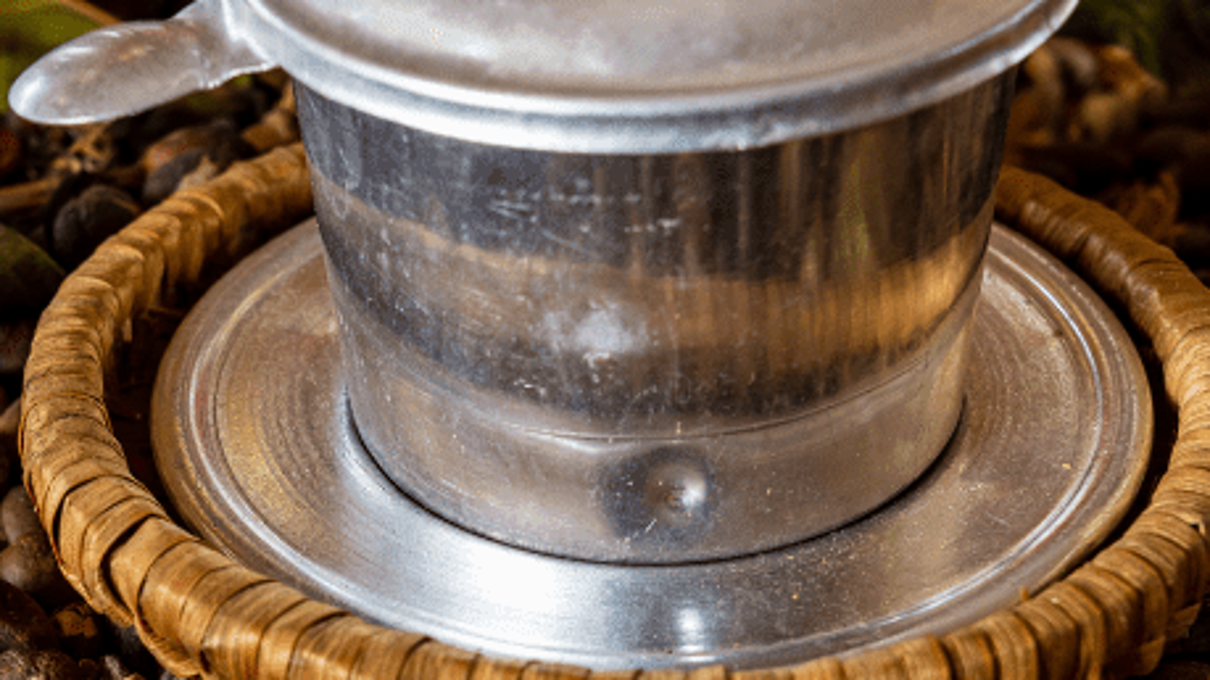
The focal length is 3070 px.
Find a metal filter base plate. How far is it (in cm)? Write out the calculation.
Location: (649, 618)
Endpoints: (167, 483), (1132, 499)
Size in the image = sqrt((1132 - 167)^2 + (499 - 483)^2) = 965 px
Actual size: about 8.5 cm
Distance = focal length * actual size / size in the image = 3070 * 8.5 / 965 = 27.0 cm
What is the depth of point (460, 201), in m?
0.242
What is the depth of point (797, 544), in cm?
26.2
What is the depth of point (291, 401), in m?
0.288
